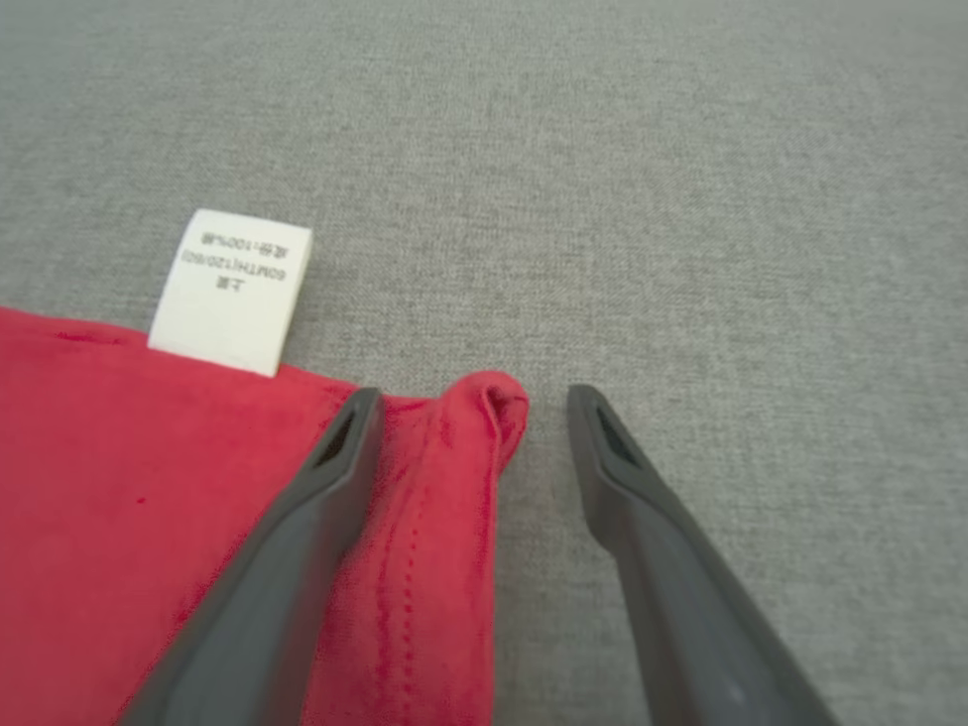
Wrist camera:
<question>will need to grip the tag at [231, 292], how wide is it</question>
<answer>27 mm</answer>
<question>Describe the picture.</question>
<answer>Two dark gripper fingers are positioned around the corner of a red cloth with a white label, lying on a grey woven surface.</answer>
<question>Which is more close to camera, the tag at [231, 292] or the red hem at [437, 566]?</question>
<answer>The red hem</answer>
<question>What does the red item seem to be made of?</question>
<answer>It seems to be made of soft fabric.</answer>
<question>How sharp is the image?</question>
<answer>Slightly soft, with blurry gripper fingers</answer>
